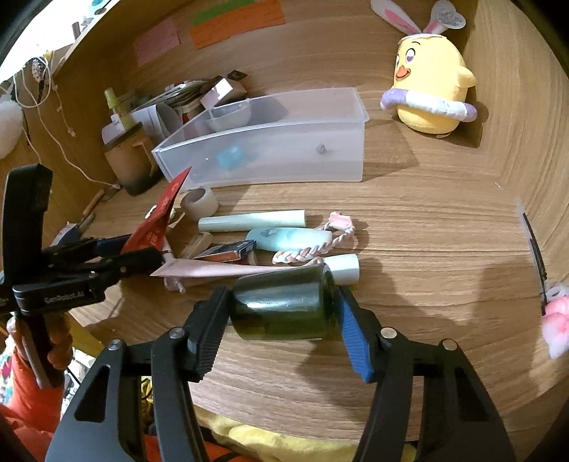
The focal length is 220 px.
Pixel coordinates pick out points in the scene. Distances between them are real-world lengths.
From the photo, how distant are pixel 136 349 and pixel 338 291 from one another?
9.5 cm

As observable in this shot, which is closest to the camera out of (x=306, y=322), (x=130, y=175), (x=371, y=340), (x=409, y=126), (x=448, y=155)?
(x=371, y=340)

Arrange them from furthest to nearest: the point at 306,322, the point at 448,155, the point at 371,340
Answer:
the point at 448,155 > the point at 306,322 > the point at 371,340

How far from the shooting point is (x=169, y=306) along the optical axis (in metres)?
0.166

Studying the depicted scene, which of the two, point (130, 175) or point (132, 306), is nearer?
point (132, 306)

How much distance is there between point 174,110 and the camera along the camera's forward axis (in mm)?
344

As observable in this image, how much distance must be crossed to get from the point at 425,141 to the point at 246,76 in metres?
0.372

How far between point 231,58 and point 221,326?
1.623ft

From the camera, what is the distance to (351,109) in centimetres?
28.8

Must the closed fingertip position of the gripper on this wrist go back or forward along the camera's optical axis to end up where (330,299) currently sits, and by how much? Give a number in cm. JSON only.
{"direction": "back", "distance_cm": 2.3}

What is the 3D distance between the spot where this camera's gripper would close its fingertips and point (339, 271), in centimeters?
3.9

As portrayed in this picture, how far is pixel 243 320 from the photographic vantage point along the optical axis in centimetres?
10.1

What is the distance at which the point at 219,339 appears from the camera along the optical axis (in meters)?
0.084

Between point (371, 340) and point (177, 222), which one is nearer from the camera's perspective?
point (371, 340)

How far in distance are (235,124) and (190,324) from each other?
1.193 feet

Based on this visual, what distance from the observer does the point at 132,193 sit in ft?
1.103

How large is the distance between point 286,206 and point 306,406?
0.177 metres

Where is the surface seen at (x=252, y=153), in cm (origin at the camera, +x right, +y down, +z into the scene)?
(-3.0, -8.9, 22.3)

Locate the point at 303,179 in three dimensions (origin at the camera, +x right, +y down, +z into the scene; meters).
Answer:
(0.025, -0.063, 0.237)

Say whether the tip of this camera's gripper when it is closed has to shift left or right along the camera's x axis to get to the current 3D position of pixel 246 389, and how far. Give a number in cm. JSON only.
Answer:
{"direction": "left", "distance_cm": 2.2}

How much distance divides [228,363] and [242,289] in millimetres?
62

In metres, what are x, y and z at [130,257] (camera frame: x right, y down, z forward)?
(-0.120, 0.017, 0.145)

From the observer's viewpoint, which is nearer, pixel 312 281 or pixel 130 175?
pixel 312 281

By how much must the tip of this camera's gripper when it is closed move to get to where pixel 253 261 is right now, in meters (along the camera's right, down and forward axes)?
(-0.022, -0.017, 0.039)

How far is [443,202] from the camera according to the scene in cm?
17.6

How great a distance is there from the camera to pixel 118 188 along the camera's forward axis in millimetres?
392

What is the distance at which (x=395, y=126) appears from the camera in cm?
30.8
